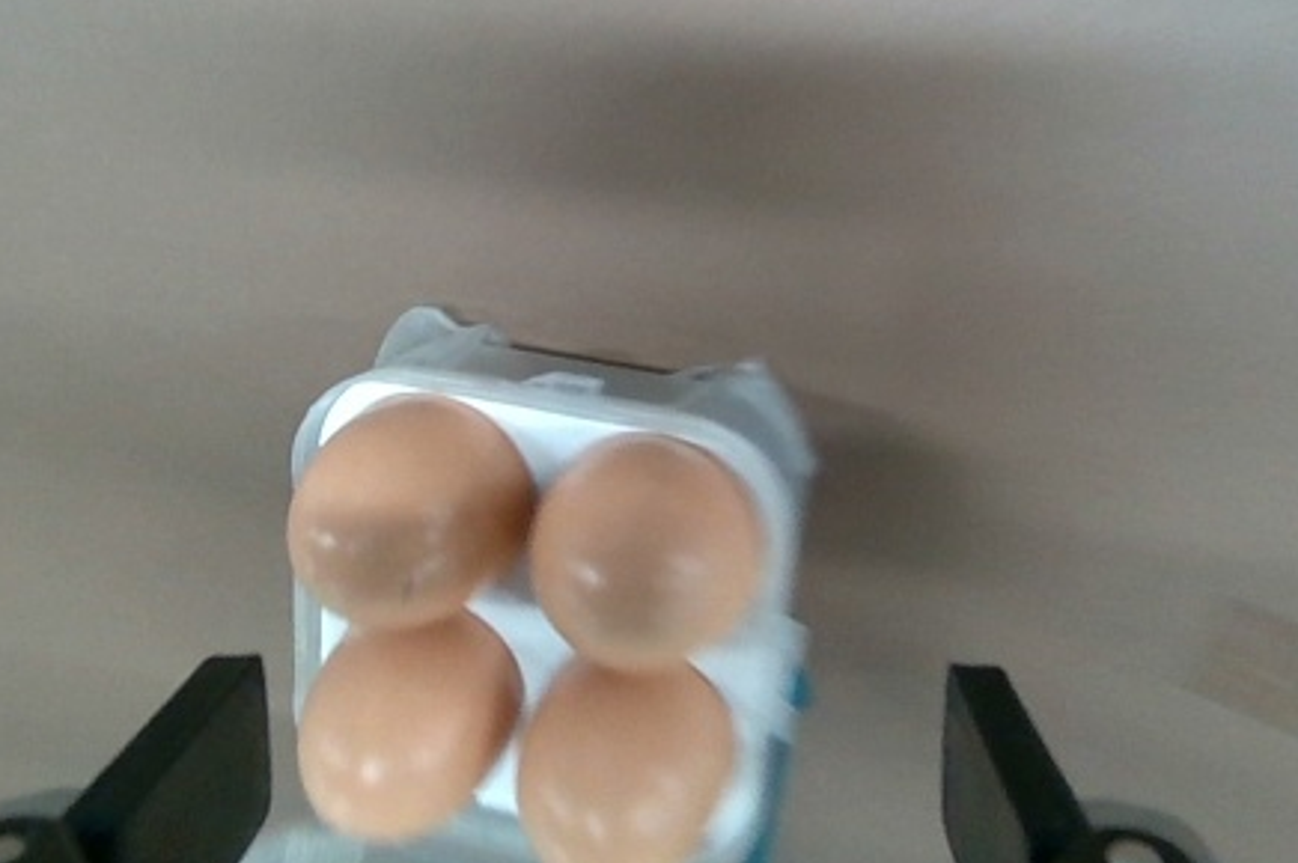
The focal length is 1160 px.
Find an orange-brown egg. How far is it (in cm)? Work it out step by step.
Pixel: (629, 754)
Edges: (519, 774), (724, 785)
Size in pixels = sqrt((724 - 519)**2 + (785 - 774)**2) = 205 px
Actual size ~ 3.7 cm
Depth = focal length * actual size / size in pixels = 1160 * 3.7 / 205 = 20.9 cm
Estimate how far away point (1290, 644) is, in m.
0.228
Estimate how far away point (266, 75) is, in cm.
24.9
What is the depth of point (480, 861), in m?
0.247
